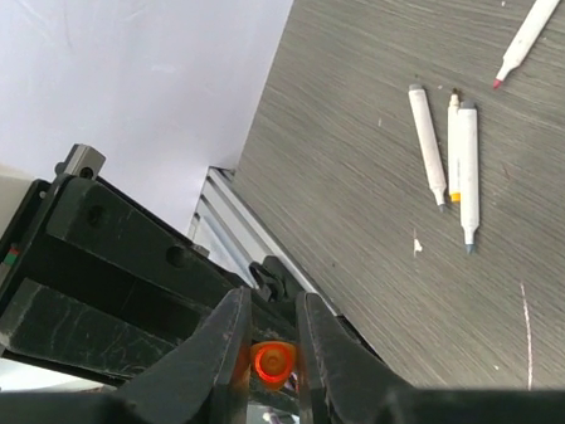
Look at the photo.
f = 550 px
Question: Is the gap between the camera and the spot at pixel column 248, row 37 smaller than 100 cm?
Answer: yes

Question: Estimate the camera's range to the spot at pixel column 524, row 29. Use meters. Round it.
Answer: The spot at pixel column 524, row 29 appears at a camera distance of 0.37 m.

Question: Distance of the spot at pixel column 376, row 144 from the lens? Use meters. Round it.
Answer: The spot at pixel column 376, row 144 appears at a camera distance of 0.49 m.

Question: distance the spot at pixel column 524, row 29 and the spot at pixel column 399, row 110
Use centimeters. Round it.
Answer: A string stretched from the spot at pixel column 524, row 29 to the spot at pixel column 399, row 110 would measure 12 cm.

